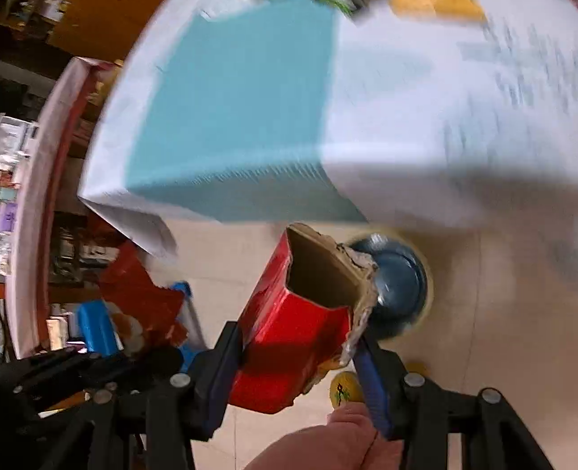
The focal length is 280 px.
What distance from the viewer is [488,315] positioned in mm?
579

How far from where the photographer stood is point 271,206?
10.63 inches

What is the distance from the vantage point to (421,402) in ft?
0.192

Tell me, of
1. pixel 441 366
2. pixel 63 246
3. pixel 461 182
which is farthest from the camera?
pixel 63 246

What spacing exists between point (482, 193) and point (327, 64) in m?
0.131

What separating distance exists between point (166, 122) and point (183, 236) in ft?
3.201

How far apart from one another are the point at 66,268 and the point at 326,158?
137.7 cm

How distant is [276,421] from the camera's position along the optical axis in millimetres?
823

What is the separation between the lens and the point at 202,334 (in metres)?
1.019

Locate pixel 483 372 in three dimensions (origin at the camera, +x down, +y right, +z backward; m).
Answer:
(0.374, 0.548, -0.551)

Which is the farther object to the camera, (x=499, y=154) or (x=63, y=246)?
(x=63, y=246)

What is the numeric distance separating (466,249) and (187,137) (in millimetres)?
726

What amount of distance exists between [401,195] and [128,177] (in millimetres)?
266

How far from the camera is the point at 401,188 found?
0.527 ft

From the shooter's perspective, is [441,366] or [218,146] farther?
[441,366]

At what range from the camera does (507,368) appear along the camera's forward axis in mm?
517

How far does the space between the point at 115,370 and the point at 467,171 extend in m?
0.223

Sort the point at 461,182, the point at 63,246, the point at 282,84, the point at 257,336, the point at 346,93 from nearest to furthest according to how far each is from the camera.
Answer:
1. the point at 257,336
2. the point at 461,182
3. the point at 346,93
4. the point at 282,84
5. the point at 63,246

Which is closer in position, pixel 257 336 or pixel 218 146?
pixel 257 336

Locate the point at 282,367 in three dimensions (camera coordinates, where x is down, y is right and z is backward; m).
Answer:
(0.055, -0.003, -0.105)

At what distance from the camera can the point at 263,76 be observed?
186 mm

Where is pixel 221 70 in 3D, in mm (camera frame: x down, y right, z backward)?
(-151, -62, -213)

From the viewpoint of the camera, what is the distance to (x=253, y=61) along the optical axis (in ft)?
0.642
